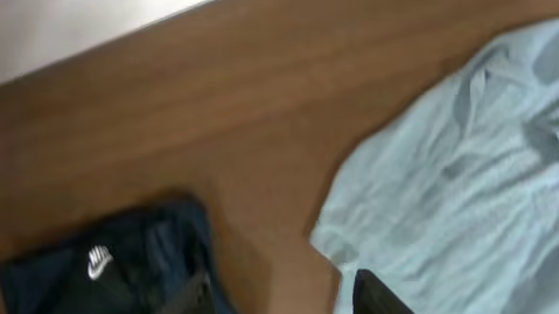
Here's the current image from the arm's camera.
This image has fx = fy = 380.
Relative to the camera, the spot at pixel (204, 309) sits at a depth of 0.087 m.
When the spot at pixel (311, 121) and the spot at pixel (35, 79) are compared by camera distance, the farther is the spot at pixel (35, 79).
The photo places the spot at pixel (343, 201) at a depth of 0.381 m.
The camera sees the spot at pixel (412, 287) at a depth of 0.358 m.
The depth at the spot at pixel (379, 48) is 0.385 m.
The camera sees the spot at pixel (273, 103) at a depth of 0.409 m.
